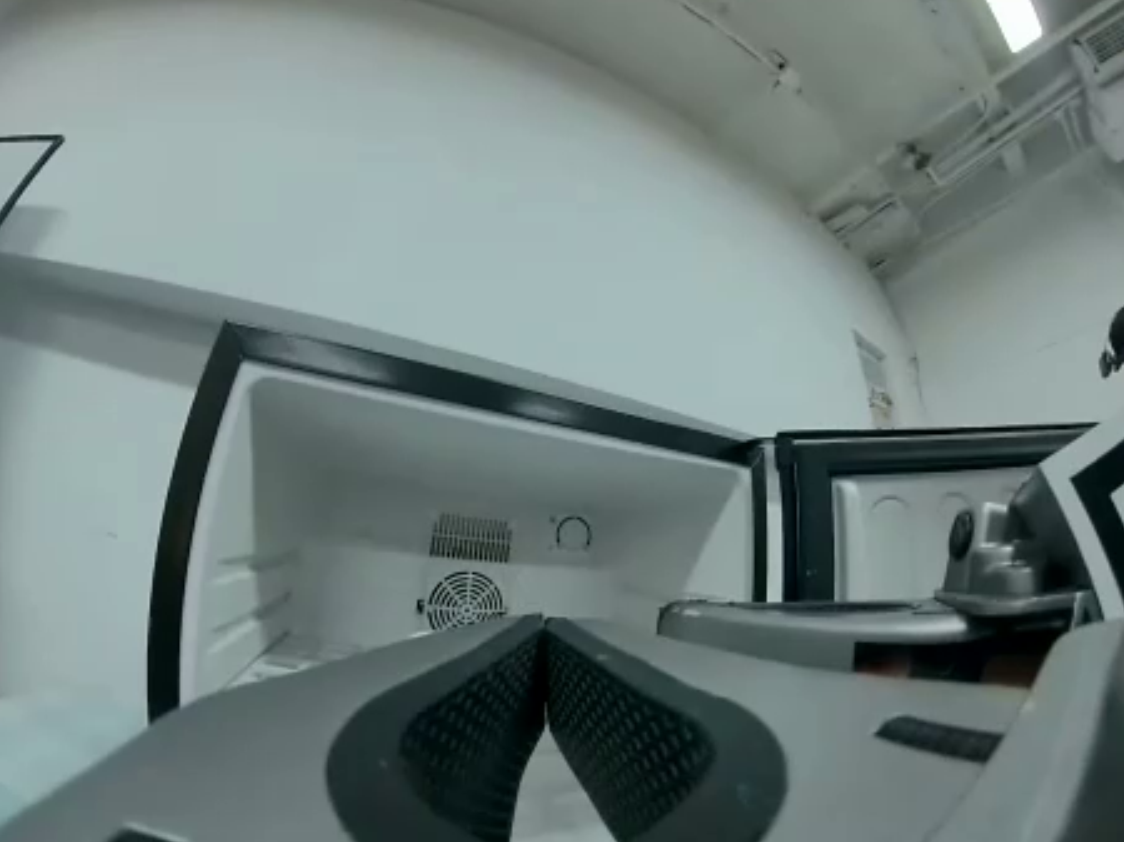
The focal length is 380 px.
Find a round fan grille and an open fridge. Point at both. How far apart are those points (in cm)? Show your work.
Round fan grille: pixel (460, 600), depth ≈ 35.7 cm
Open fridge: pixel (335, 483), depth ≈ 34.6 cm
Difference in the image plane ≈ 17.4 cm
Depth difference = 35.7 − 34.6 = 1.1 cm
Distance = √(difference in the image plane² + depth difference²) = √(17.4² + 1.1²) = 17.4 cm
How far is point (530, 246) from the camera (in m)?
0.832
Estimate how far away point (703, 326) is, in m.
1.012
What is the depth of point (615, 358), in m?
0.840
